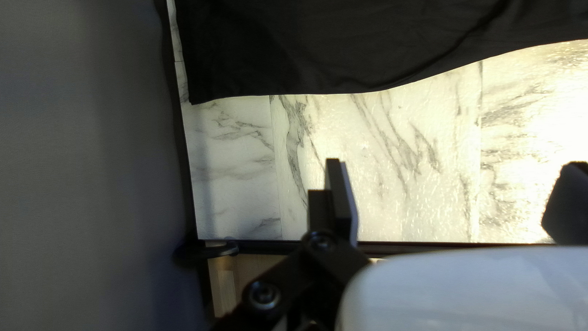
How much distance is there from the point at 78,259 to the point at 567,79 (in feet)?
2.180

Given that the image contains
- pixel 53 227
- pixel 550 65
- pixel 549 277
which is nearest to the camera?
pixel 549 277

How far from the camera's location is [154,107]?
1.906 ft

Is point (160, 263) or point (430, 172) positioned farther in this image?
point (160, 263)

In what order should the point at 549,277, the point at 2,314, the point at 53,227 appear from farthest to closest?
1. the point at 53,227
2. the point at 2,314
3. the point at 549,277

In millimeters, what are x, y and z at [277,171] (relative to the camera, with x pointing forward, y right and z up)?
(592, -27, -10)

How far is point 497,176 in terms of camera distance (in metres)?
0.517

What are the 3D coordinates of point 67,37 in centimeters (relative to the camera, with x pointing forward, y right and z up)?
(43.5, -27.0, 15.2)

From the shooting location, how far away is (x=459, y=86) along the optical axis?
0.507 metres

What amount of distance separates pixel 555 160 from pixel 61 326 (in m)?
0.665

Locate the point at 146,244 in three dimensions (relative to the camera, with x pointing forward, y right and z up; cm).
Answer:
(56.0, -22.9, -12.3)

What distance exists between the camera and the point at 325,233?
104mm

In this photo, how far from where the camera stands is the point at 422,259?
7.6 centimetres

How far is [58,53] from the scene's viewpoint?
1.387ft

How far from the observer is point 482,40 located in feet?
1.593

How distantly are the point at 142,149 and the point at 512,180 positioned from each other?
0.547 metres

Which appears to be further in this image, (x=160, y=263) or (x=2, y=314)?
(x=160, y=263)

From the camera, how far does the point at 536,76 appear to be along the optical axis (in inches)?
19.02

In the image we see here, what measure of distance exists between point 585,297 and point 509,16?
0.512m

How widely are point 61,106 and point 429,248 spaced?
0.539 meters

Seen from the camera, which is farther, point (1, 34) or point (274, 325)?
point (1, 34)

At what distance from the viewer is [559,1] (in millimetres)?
456

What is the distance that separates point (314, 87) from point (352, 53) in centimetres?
7.3
